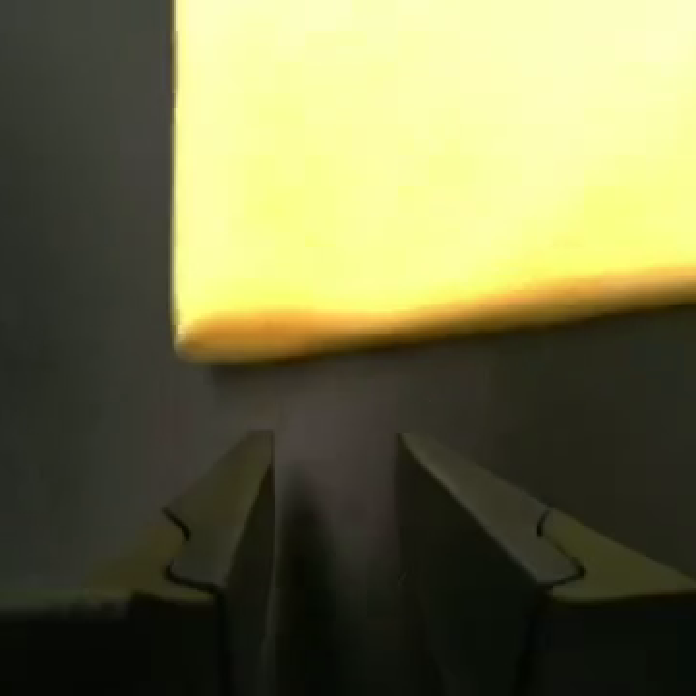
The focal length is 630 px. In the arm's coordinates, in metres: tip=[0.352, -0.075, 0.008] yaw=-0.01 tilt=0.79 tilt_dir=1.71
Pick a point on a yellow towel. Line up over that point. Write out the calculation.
Yellow towel: at (470, 163)
Where the gripper would land: (342, 482)
Error right in the image ≈ 0.030 m
Error up in the image ≈ 0.062 m
Image right, in the arm's axes = (cos(yaw), sin(yaw)) = (cos(-0.01), sin(-0.01)) = (1.000, -0.010)
Image up, in the arm's axes = (-sin(yaw), cos(yaw)) = (0.010, 1.000)
Move = error right · image right + error up · image up = 0.030 · (1.000, -0.010) + 0.062 · (0.010, 1.000) = (0.031, 0.062) m
New position = tip + move = (0.352, -0.075) + (0.031, 0.062) = (0.383, -0.013) m
Distance to move = √(0.031² + 0.062²) = 0.069 m
Lined up before moving (within 0.02 m)? 0.069 ≥ 0.02, so no
